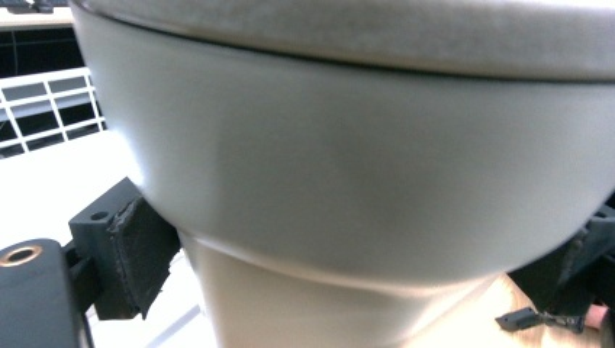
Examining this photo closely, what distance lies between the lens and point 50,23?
1212mm
